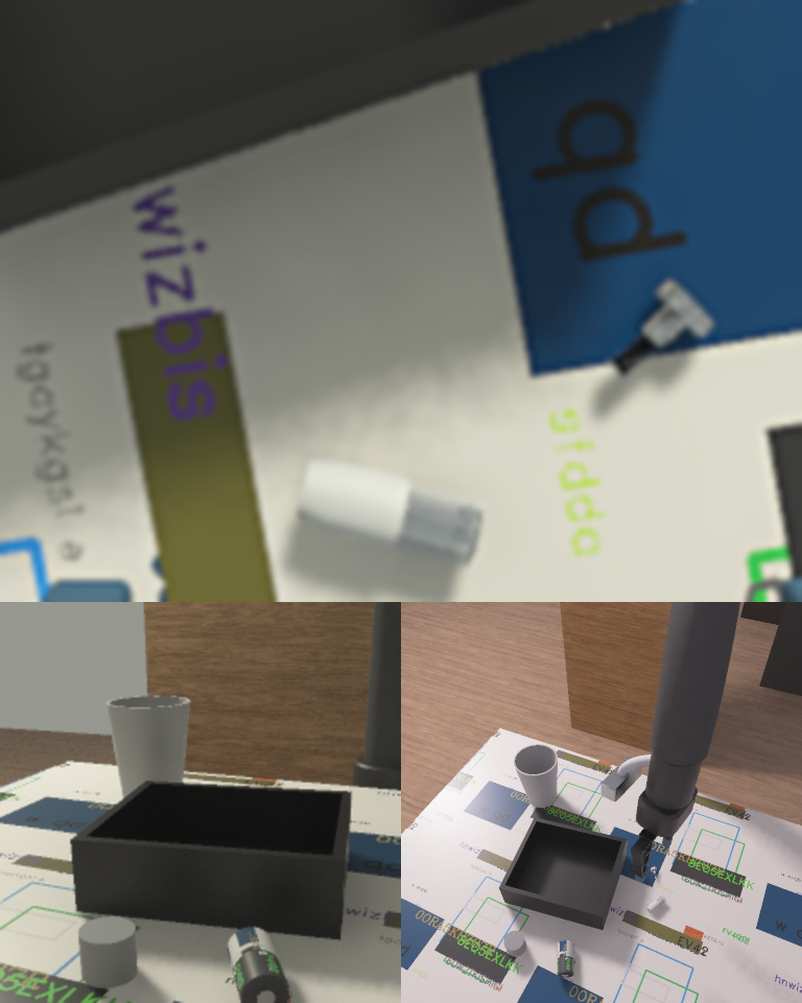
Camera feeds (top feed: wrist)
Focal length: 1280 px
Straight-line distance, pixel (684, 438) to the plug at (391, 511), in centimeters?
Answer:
I'd say 6.1 centimeters.
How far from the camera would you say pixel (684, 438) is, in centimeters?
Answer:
The depth is 26.3 centimeters.
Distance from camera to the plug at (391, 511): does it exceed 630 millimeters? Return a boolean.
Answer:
false
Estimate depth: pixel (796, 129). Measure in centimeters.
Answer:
Looks like 25.3 centimeters.
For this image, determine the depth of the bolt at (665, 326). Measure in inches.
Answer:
The bolt at (665, 326) sits about 9.9 inches away.
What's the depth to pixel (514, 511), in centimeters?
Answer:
Roughly 26.6 centimeters from the viewpoint.
